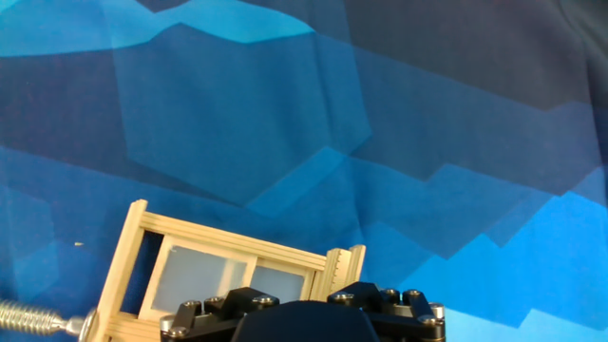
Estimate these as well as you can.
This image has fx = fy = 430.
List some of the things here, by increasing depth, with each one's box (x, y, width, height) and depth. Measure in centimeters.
1. metal spring: [0, 300, 63, 36], 23.6 cm
2. wooden frame with sliding panels: [90, 200, 276, 142], 28.5 cm

